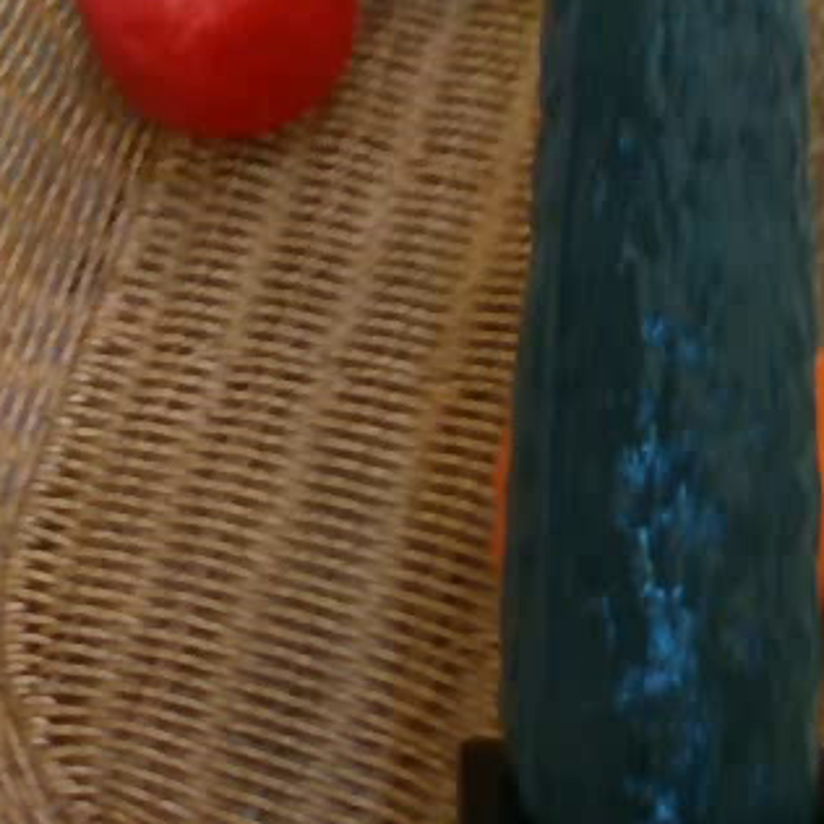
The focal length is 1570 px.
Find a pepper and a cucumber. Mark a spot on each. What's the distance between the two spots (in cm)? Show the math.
Pepper: at (215, 19), depth ≈ 38.9 cm
Cucumber: at (666, 507), depth ≈ 14.2 cm
Offset in the image plane ≈ 14.1 cm
Depth offset = 38.9 - 14.2 = 24.7 cm
Straight-line distance = sqrt(offset in the image plane^2 + depth offset^2) = sqrt(14.1^2 + 24.7^2) = 28.4 cm
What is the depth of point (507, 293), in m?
0.404
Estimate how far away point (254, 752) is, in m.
0.373
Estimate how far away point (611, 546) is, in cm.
14.3
